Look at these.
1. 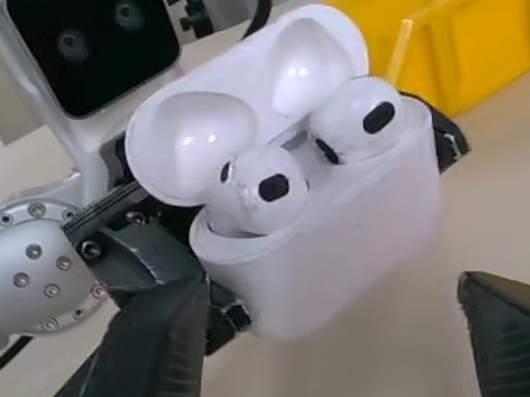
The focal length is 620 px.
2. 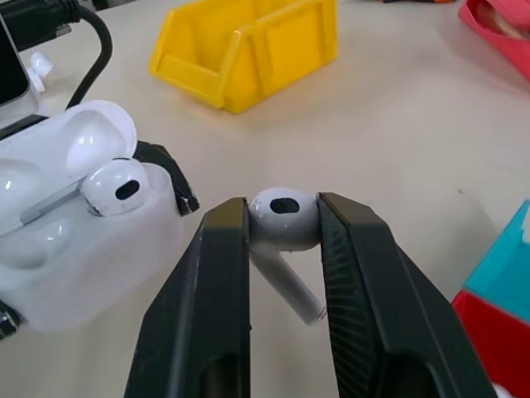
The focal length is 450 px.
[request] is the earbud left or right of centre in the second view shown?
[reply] left
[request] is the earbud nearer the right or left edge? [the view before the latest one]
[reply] right
